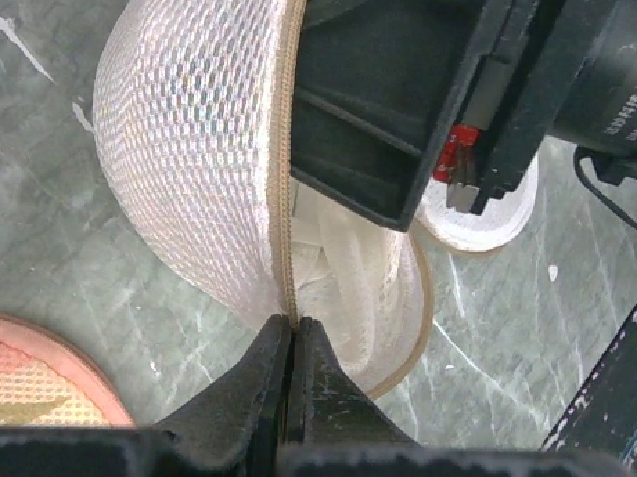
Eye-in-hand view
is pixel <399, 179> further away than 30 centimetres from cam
No.
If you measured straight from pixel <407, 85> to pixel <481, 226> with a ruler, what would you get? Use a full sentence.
As the crow flies, pixel <407, 85> to pixel <481, 226> is 19.9 centimetres.
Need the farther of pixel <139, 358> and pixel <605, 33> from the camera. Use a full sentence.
In this photo, of pixel <139, 358> and pixel <605, 33>, the more distant one is pixel <139, 358>.
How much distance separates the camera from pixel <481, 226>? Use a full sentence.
The range from the camera to pixel <481, 226> is 33.3 centimetres.
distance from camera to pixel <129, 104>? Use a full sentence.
Seen from the camera, pixel <129, 104> lies at a depth of 16.1 centimetres.
